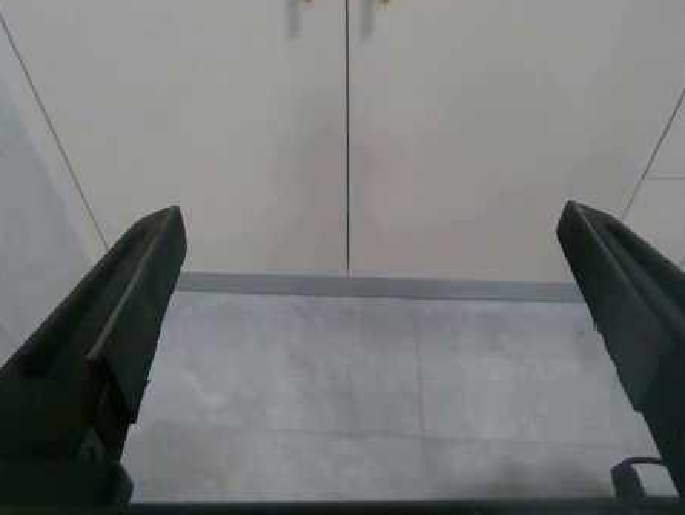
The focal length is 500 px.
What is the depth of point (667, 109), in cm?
61.1
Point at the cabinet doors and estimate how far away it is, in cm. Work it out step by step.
Location: (493, 116)
Opposite edges: (350, 121), (667, 121)
Apparent size = 667 − 350 = 317 px
True size ≈ 40.3 cm
Depth = focal length × true size ÷ apparent size = 500 × 40.3 ÷ 317 = 63.6 cm
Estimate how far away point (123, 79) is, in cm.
61.5
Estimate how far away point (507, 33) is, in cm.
55.5
